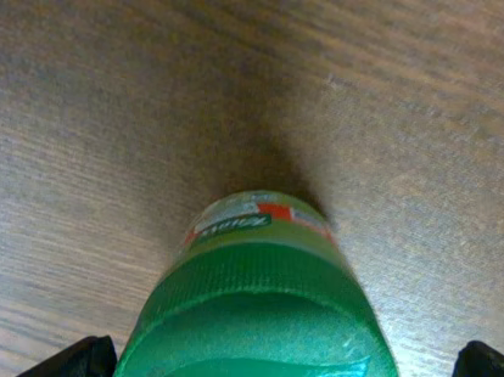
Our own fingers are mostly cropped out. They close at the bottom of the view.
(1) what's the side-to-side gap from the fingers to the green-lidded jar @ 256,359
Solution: left by 0.5cm
